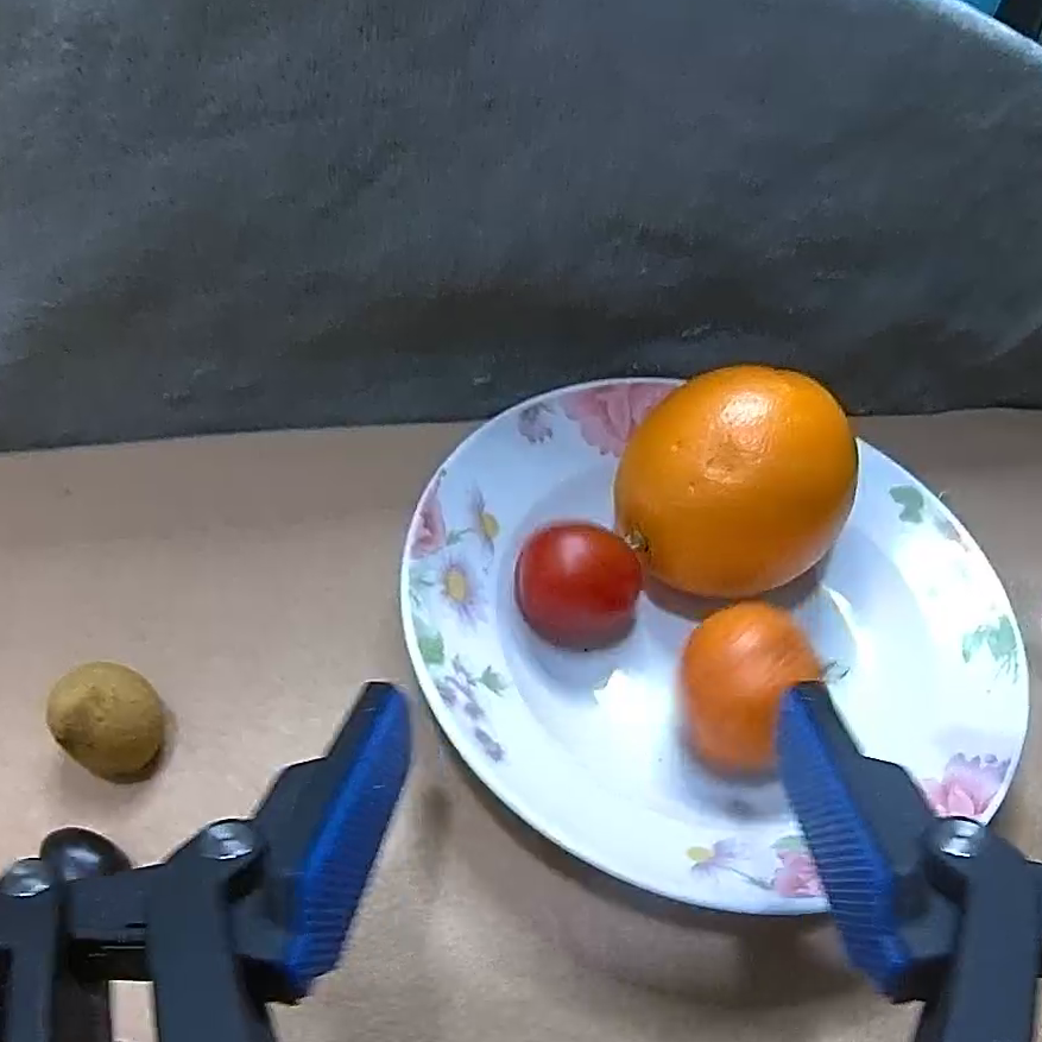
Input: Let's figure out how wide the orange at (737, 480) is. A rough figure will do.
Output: ~7 cm.
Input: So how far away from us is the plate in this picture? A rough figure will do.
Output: ~21 cm.
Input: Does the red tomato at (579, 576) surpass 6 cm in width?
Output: No.
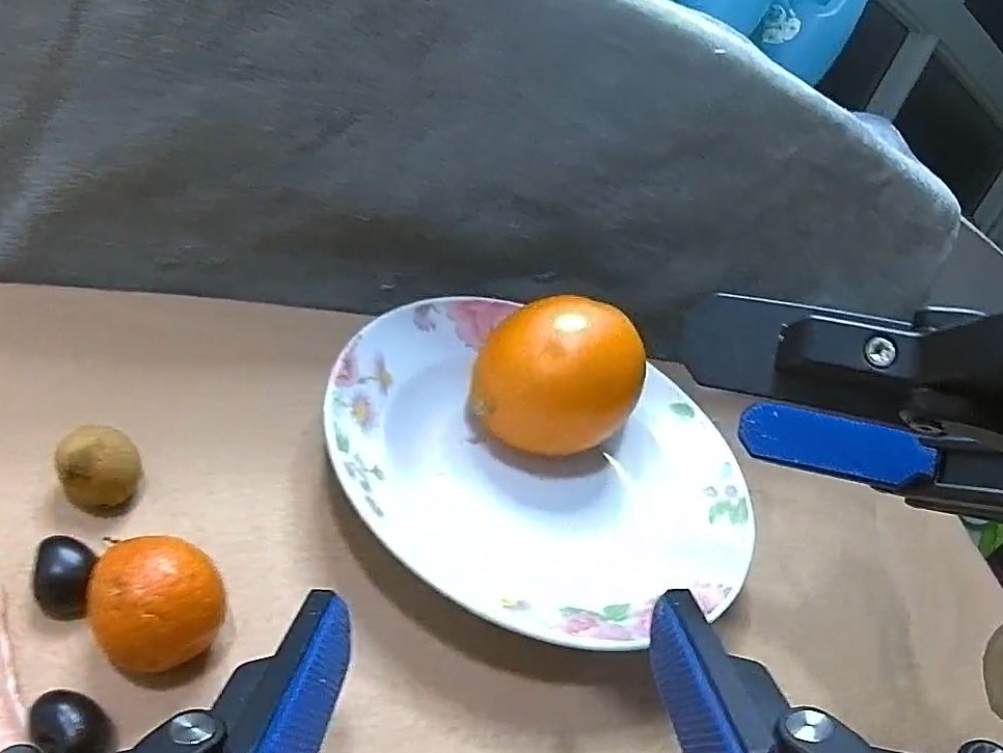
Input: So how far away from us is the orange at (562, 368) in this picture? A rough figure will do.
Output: ~24 cm.
